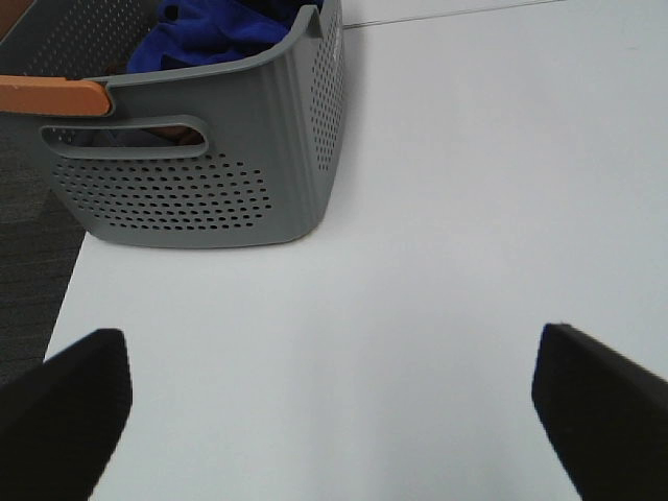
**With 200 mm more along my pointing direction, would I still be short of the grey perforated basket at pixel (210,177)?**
yes

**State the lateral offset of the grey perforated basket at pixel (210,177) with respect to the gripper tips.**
8.7 cm to the left

